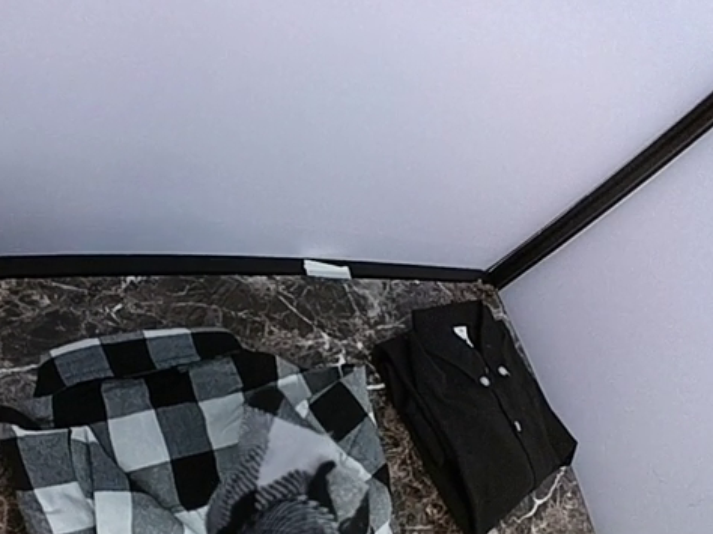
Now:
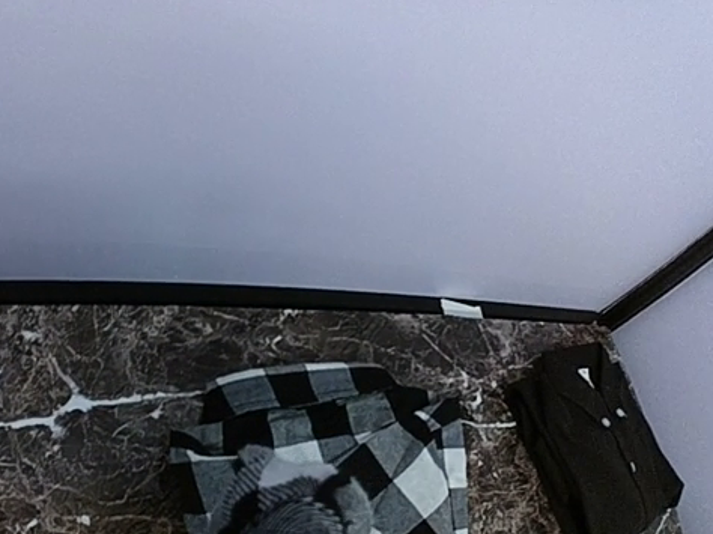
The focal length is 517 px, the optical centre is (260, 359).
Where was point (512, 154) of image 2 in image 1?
[362, 104]
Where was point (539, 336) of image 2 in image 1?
[413, 295]
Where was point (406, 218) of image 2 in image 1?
[252, 176]
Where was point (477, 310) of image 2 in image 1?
[344, 270]
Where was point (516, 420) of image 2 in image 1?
[384, 381]
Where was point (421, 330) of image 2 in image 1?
[278, 292]
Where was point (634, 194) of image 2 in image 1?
[509, 147]
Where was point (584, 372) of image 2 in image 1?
[461, 330]
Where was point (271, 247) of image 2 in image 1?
[110, 213]
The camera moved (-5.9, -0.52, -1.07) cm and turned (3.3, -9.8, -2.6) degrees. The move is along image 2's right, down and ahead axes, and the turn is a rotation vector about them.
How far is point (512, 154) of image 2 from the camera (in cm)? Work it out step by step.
Match in image 1: (362, 104)
Lens distortion: too large to triangulate
Estimated depth ≈ 38.4 cm
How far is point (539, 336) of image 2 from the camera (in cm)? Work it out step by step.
Match in image 1: (413, 295)
Lens distortion: too large to triangulate
Estimated depth ≈ 59.2 cm
